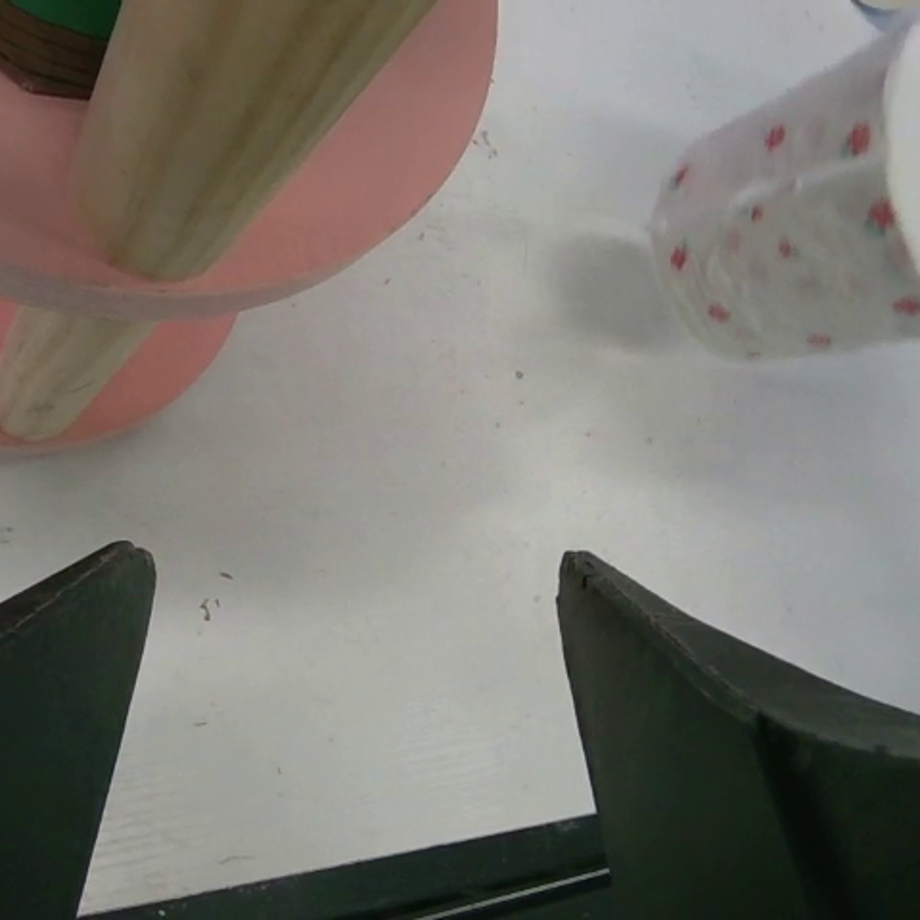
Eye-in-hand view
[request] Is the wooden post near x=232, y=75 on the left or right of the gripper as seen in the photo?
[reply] Left.
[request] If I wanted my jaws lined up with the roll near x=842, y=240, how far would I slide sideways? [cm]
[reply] Around 16.4cm to the right.
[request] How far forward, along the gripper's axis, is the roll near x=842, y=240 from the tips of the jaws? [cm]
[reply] Looks like 16.3cm.
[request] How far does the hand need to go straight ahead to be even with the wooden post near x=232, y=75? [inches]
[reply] Looks like 0.4in.
